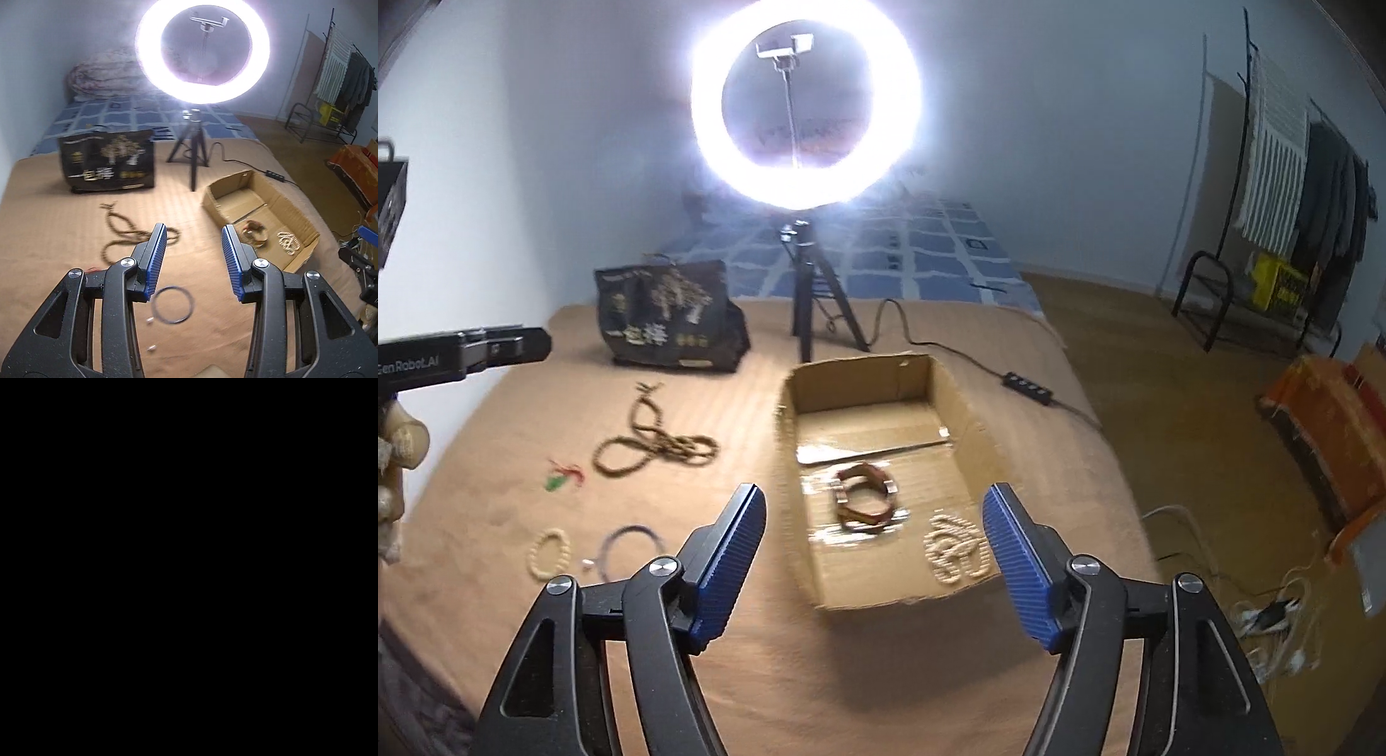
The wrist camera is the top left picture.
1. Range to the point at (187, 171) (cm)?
approx. 51.7 cm
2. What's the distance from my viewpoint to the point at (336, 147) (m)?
approx. 1.803 m
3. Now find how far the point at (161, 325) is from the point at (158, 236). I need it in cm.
approx. 24.0 cm
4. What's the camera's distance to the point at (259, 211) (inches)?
approx. 17.0 in
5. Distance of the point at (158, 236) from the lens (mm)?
approx. 104 mm
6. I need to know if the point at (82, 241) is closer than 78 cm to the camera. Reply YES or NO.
YES
